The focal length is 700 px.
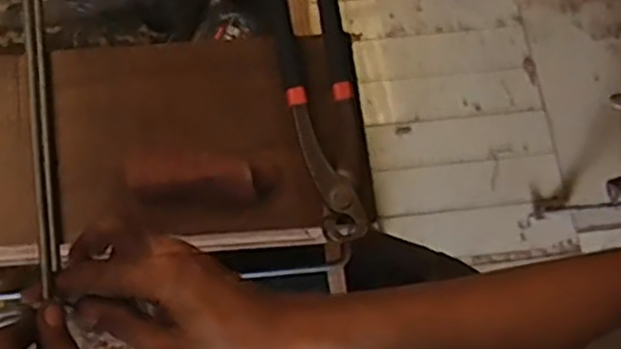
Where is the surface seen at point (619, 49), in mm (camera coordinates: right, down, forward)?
(719, -304, 1852)

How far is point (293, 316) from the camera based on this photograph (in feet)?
1.311

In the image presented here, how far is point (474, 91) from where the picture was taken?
1.715 m

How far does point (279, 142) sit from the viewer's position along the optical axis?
46.1cm

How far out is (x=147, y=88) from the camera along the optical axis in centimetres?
44.9

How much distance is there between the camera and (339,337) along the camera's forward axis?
1.324 feet

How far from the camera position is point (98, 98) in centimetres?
44.3

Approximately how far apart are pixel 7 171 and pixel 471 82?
1414 mm

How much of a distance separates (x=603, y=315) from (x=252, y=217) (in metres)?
0.201

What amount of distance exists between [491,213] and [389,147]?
10.39 inches

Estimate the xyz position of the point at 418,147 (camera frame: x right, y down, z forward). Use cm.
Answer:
(23.0, -6.3, 165.0)

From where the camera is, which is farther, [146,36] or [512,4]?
[512,4]

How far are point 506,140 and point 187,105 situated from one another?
4.411 ft

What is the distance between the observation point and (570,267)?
44.3 centimetres

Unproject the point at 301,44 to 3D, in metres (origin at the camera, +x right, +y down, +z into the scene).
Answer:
(-0.008, -0.089, 0.484)

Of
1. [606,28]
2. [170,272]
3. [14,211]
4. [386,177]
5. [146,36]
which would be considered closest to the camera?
[170,272]

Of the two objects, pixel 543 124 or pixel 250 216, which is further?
pixel 543 124

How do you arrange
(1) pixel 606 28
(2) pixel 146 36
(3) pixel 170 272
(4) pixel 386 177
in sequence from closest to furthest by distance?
1. (3) pixel 170 272
2. (2) pixel 146 36
3. (4) pixel 386 177
4. (1) pixel 606 28

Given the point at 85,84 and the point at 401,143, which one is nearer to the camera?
the point at 85,84

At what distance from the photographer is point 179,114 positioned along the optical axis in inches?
17.71

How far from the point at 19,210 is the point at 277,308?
0.576 feet

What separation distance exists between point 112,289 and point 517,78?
4.930 ft

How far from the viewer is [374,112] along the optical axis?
5.393ft
